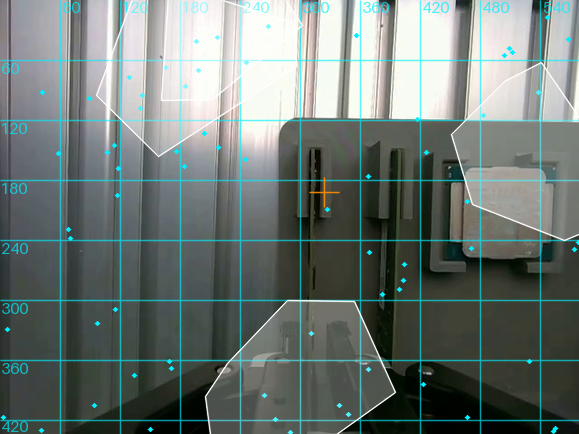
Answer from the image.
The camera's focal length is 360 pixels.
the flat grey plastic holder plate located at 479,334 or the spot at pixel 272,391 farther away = flat grey plastic holder plate located at 479,334
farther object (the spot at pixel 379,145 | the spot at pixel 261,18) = spot at pixel 261,18
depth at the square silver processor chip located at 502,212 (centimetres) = 16.6
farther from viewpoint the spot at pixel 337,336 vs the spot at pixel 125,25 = spot at pixel 125,25
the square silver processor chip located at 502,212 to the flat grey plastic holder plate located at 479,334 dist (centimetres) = 6.4
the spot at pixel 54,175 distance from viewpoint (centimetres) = 18.6
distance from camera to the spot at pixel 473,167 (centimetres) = 16.5
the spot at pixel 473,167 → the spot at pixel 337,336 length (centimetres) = 10.3
